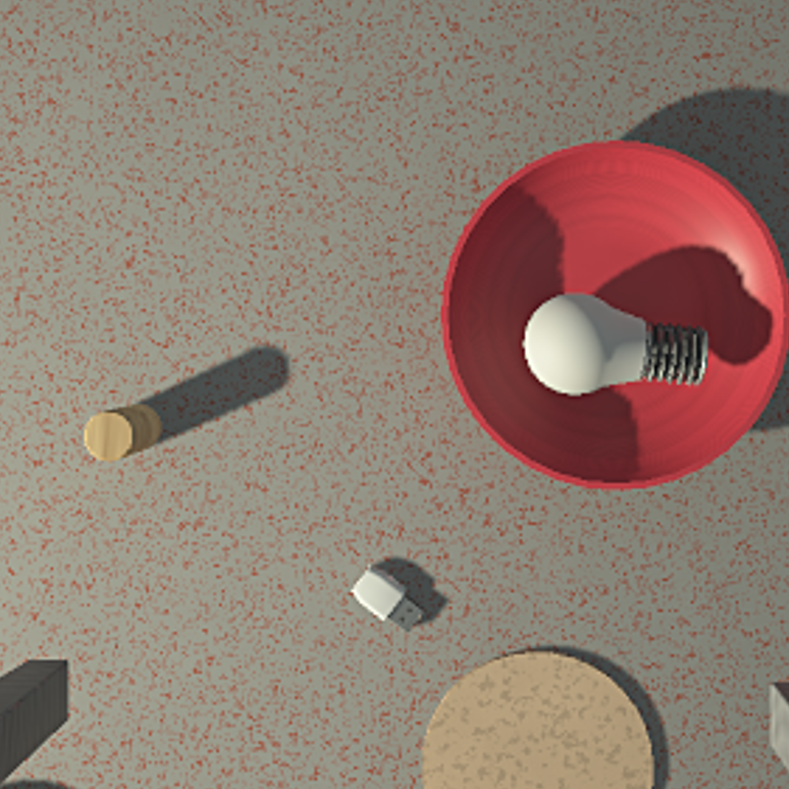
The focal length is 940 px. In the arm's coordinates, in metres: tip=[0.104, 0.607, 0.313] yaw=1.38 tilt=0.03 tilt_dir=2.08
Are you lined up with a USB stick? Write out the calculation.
USB stick: pixel (388, 599)
Going straight down, the gripper lands at: (450, 453)
Error right in the picture ~ -0.026 m
Error up in the picture ~ -0.064 m
Picture right, in the arm's axes = (cos(yaw), sin(yaw)) = (cos(1.38), sin(1.38)) = (0.190, 0.982)
Picture up, in the arm's axes = (-sin(yaw), cos(yaw)) = (-0.982, 0.190)
Move = error right * picture right + error up * picture up = -0.026 * (0.190, 0.982) + (-0.064) * (-0.982, 0.190) = (0.058, -0.038) m
Goal = tip + move = (0.104, 0.607) + (0.058, -0.038) = (0.162, 0.569) m
Distance to move = sqrt(0.058**2 + (-0.038)**2) = 0.069 m
Lined up (within 0.02 m)? 0.069 >= 0.02, so no
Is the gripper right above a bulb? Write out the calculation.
Bulb: pixel (607, 346)
Going straight down, the gripper lands at: (450, 453)
Error right in the picture ~ 0.063 m
Error up in the picture ~ 0.050 m
Picture right, in the arm's axes = (cos(yaw), sin(yaw)) = (cos(1.38), sin(1.38)) = (0.190, 0.982)
Picture up, in the arm's axes = (-sin(yaw), cos(yaw)) = (-0.982, 0.190)
Move = error right * picture right + error up * picture up = 0.063 * (0.190, 0.982) + 0.050 * (-0.982, 0.190) = (-0.037, 0.071) m
Goal = tip + move = (0.104, 0.607) + (-0.037, 0.071) = (0.067, 0.678) m
Distance to move = sqrt((-0.037)**2 + 0.071**2) = 0.080 m
Lined up (within 0.02 m)? 0.080 >= 0.02, so no
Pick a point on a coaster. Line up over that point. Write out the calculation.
Coaster: pixel (537, 759)
Going straight down, the gripper lands at: (450, 453)
Error right in the picture ~ 0.041 m
Error up in the picture ~ -0.135 m
Picture right, in the arm's axes = (cos(yaw), sin(yaw)) = (cos(1.38), sin(1.38)) = (0.190, 0.982)
Picture up, in the arm's axes = (-sin(yaw), cos(yaw)) = (-0.982, 0.190)
Move = error right * picture right + error up * picture up = 0.041 * (0.190, 0.982) + (-0.135) * (-0.982, 0.190) = (0.140, 0.015) m
Goal = tip + move = (0.104, 0.607) + (0.140, 0.015) = (0.244, 0.622) m
Distance to move = sqrt(0.140**2 + 0.015**2) = 0.141 m
Lined up before moving (within 0.02 m)? 0.141 >= 0.02, so no
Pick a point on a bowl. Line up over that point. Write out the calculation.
Bowl: pixel (638, 262)
Going straight down, the gripper lands at: (450, 453)
Error right in the picture ~ 0.083 m
Error up in the picture ~ 0.088 m
Picture right, in the arm's axes = (cos(yaw), sin(yaw)) = (cos(1.38), sin(1.38)) = (0.190, 0.982)
Picture up, in the arm's axes = (-sin(yaw), cos(yaw)) = (-0.982, 0.190)
Move = error right * picture right + error up * picture up = 0.083 * (0.190, 0.982) + 0.088 * (-0.982, 0.190) = (-0.071, 0.098) m
Goal = tip + move = (0.104, 0.607) + (-0.071, 0.098) = (0.033, 0.705) m
Distance to move = sqrt((-0.071)**2 + 0.098**2) = 0.121 m
Lined up before moving (within 0.02 m)? 0.121 >= 0.02, so no
